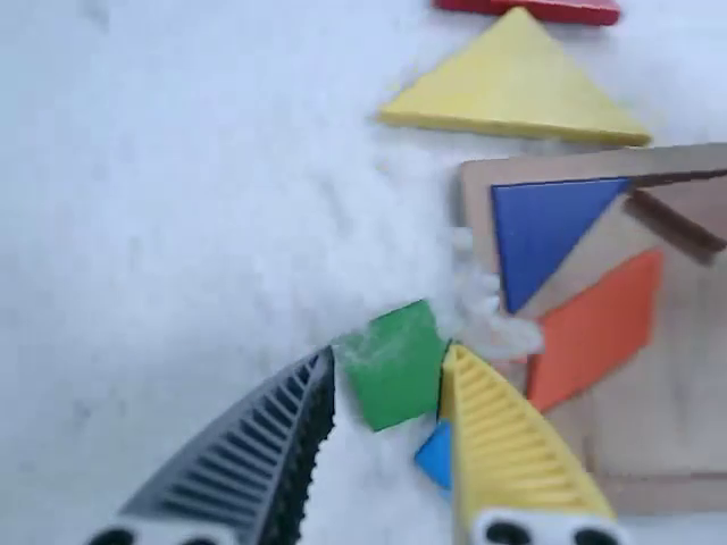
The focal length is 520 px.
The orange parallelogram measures 2.8 centimeters across.
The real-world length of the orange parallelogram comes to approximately 5.3 centimeters.
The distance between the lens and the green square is 16.9 centimeters.
